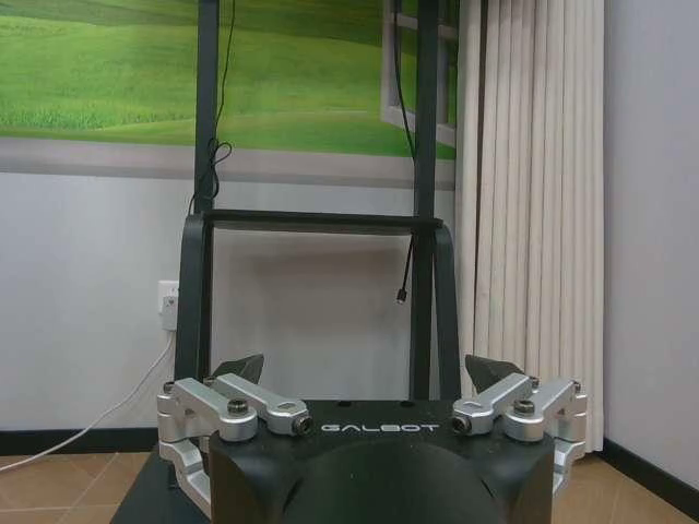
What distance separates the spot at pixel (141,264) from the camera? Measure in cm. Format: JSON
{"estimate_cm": 105.2}
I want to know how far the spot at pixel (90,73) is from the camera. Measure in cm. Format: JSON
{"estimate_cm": 102.2}
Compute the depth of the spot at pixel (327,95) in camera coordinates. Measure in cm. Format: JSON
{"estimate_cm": 109.8}
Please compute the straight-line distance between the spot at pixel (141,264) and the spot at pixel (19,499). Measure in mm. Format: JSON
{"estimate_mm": 533}
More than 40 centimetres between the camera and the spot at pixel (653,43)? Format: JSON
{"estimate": true}
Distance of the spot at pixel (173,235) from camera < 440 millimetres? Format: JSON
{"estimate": false}
